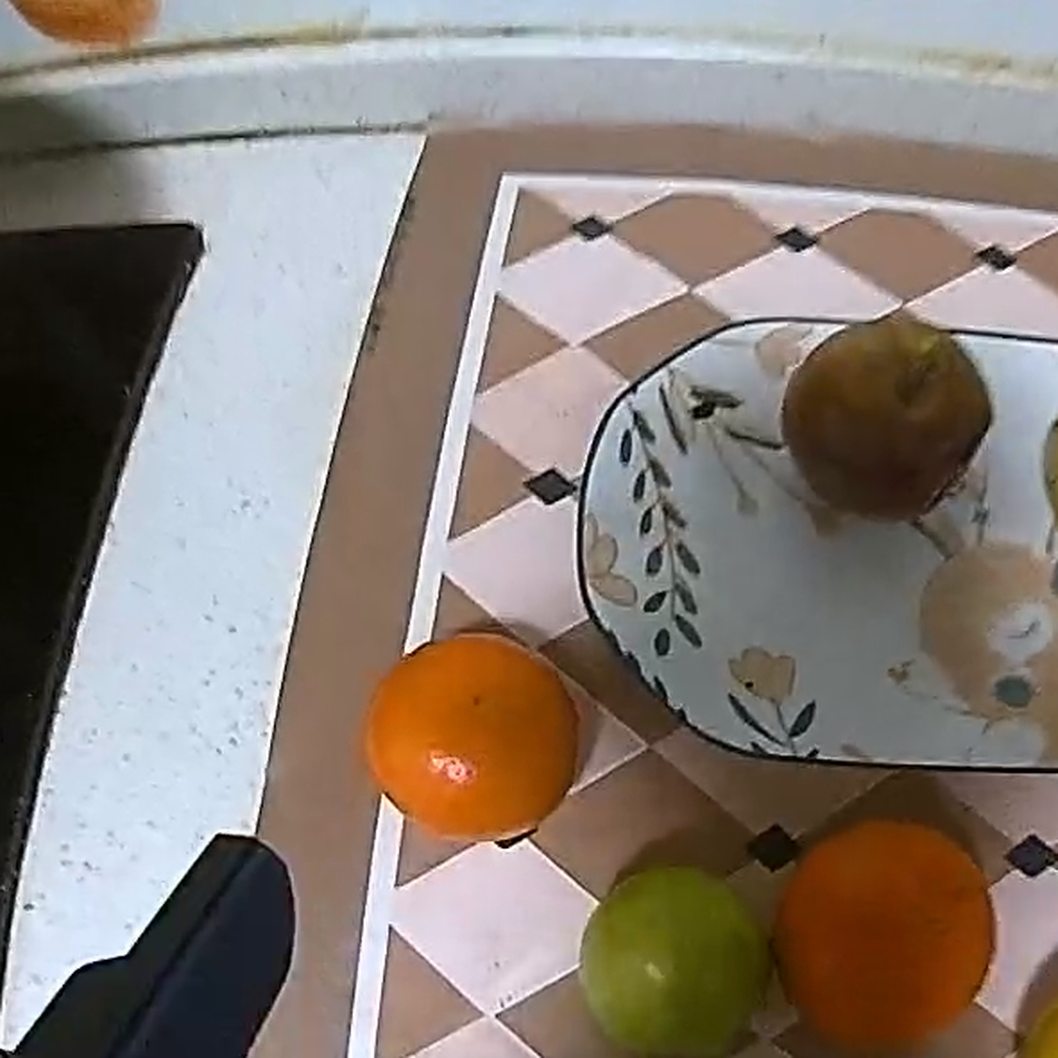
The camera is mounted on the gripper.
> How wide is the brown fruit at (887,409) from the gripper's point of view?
0.065 m
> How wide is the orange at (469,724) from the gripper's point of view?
0.061 m
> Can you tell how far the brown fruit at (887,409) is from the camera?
It's roughly 0.325 m from the lens.
